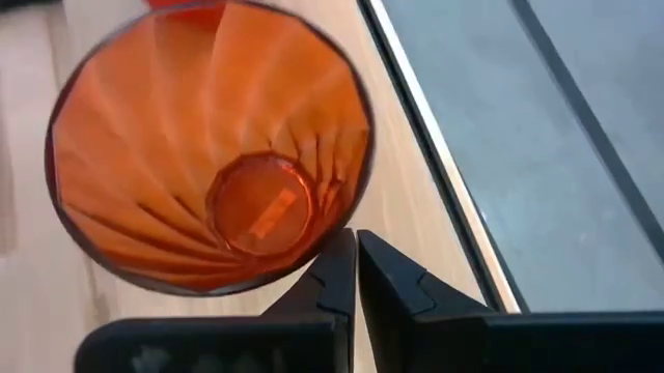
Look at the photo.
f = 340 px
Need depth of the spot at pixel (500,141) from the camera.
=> About 1.311 m.
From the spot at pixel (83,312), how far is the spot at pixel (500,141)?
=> It's about 1.372 m.
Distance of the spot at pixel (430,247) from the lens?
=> Roughly 0.234 m from the viewpoint.
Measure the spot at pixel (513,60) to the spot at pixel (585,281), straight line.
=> ~0.912 m
